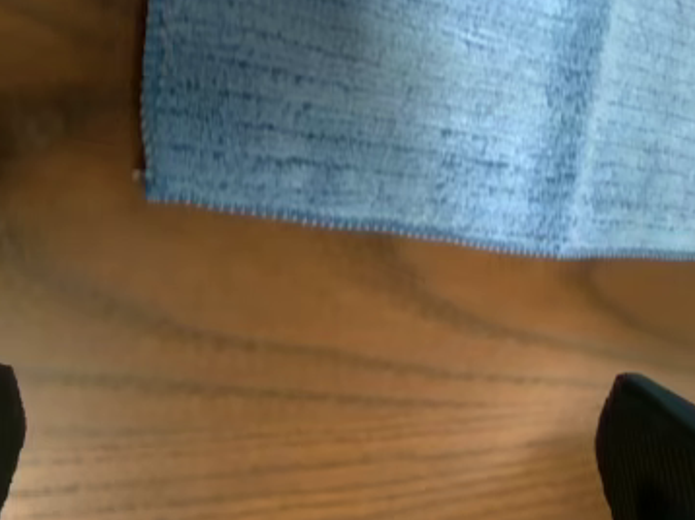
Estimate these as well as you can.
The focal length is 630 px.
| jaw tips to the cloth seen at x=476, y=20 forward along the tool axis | 0.130 m. |
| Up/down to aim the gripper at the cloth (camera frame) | Up. |
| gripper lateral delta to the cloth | Right 0.054 m. |
